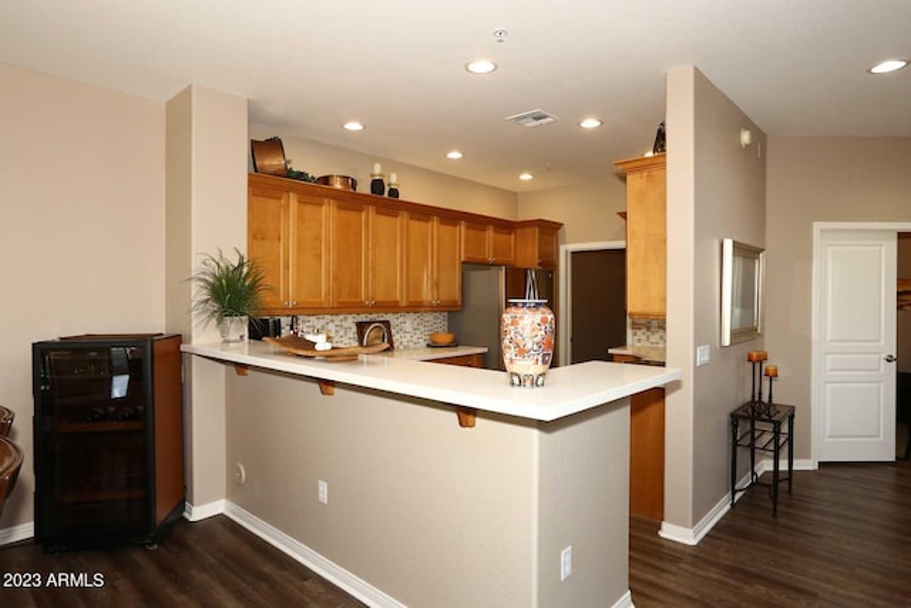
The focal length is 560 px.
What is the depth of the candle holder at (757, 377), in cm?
412.9
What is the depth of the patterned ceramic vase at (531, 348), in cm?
190.2
